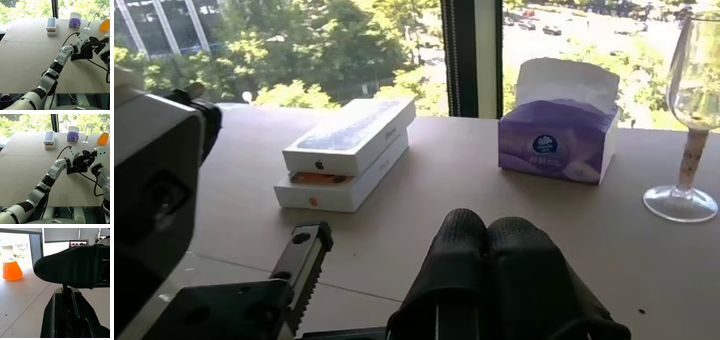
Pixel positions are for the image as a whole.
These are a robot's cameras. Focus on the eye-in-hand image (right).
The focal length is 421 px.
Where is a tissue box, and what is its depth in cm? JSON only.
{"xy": [558, 121], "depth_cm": 41.1}
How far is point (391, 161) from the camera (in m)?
0.507
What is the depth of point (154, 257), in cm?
9.2
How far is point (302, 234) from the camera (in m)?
0.146
